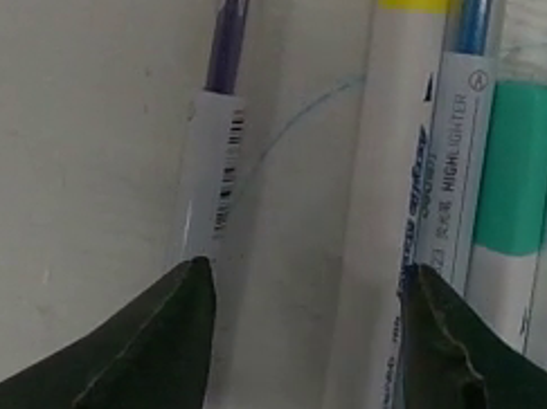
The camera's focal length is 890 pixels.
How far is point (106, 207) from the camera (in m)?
0.167
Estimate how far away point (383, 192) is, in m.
0.164
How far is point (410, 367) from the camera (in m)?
0.131
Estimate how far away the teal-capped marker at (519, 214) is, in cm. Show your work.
Real size ≈ 1.2 cm
Edges: (477, 208), (544, 218)
Size in the image = sqrt((544 - 477)^2 + (218 - 208)^2) = 68 px
Depth = focal length * real size / size in the image = 890 * 1.2 / 68 = 15.7 cm
